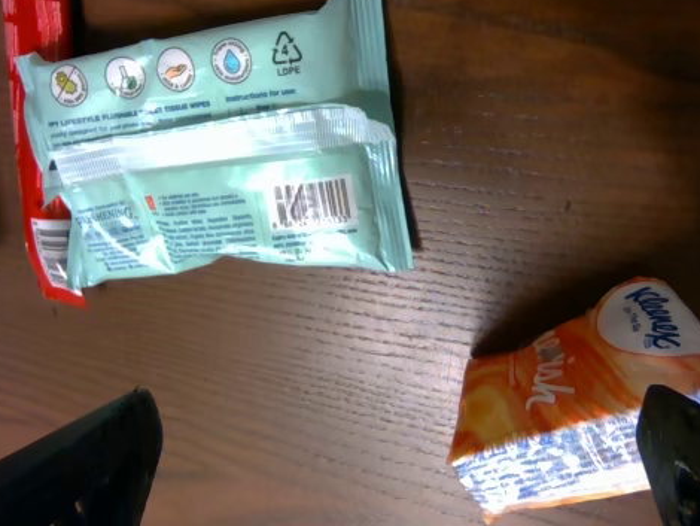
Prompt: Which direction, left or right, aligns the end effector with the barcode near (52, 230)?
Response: left

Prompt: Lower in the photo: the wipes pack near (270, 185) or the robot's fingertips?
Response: the robot's fingertips

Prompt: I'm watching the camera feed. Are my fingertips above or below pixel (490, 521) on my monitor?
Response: above

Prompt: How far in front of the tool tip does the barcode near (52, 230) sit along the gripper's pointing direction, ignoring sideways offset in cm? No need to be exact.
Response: 10

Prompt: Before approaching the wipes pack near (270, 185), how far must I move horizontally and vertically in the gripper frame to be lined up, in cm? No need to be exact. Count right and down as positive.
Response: (-4, -3)

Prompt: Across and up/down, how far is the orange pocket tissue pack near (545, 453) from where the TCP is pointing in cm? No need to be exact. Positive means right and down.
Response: (+4, +2)

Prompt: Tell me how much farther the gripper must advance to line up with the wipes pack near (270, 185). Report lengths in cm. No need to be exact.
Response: 8

